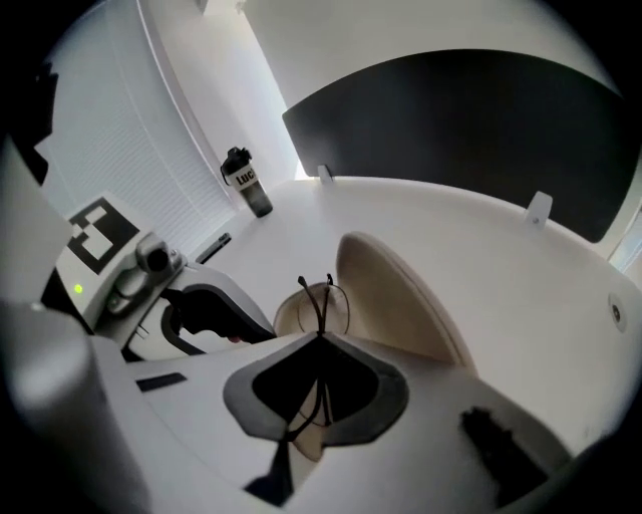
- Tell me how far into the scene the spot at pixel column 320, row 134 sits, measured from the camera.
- 352 millimetres
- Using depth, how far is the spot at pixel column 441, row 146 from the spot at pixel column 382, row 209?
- 164 millimetres
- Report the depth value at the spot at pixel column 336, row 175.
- 433 millimetres
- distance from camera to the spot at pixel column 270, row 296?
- 222 millimetres
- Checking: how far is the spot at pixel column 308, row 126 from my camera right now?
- 356 millimetres
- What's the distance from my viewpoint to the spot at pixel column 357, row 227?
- 264 millimetres
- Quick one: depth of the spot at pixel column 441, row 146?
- 191 millimetres
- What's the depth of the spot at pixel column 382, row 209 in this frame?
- 277 millimetres
